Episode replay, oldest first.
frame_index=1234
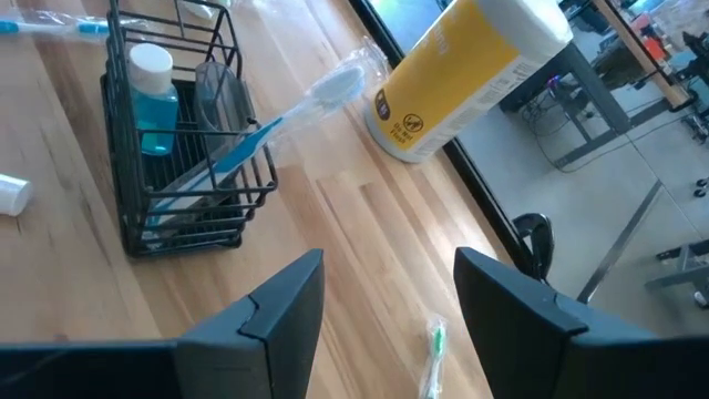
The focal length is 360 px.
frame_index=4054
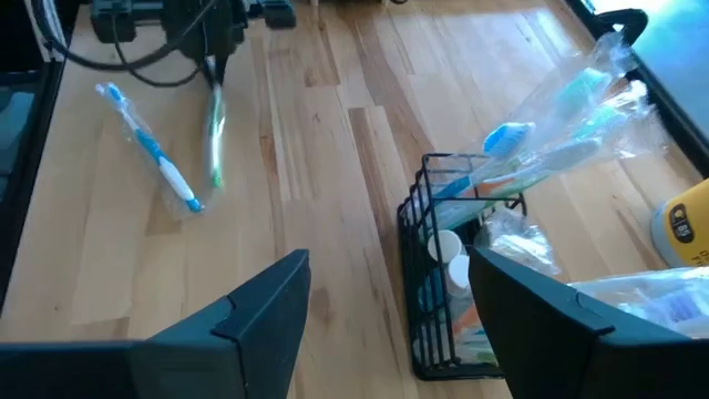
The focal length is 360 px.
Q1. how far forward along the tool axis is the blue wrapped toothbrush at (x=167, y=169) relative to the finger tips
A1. Approximately 23.9 centimetres

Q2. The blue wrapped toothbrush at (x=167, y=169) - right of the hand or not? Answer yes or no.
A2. No

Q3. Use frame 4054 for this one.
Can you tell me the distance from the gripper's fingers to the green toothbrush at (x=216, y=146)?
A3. Approximately 32.1 centimetres

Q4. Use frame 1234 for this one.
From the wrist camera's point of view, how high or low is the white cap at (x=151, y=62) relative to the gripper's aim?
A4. Up by 5.7 centimetres

